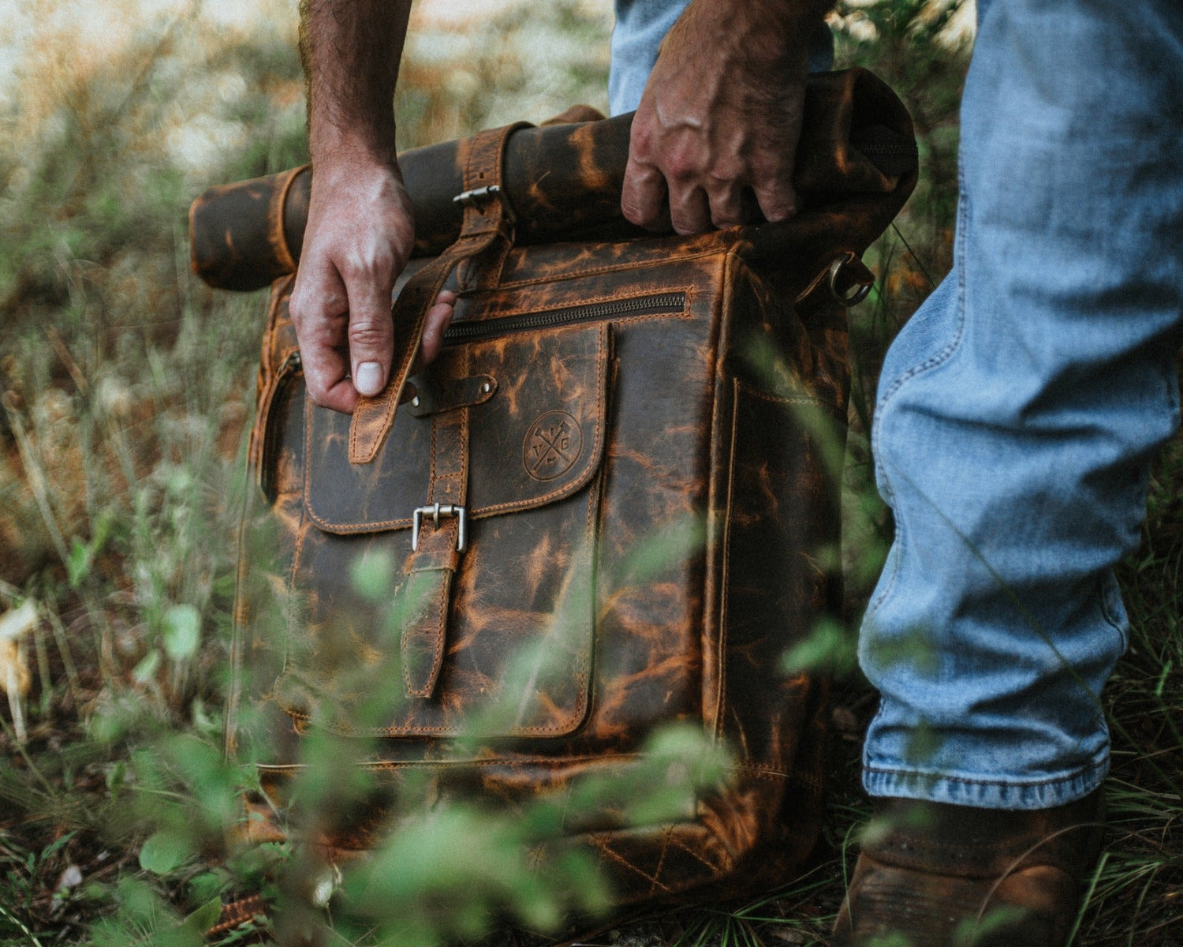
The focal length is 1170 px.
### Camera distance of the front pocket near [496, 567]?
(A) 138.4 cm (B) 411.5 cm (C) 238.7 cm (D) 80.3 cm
(D)

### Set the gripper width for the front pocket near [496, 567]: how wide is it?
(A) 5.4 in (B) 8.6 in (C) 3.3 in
(B)

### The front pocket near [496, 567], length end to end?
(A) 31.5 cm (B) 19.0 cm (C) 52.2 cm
(A)

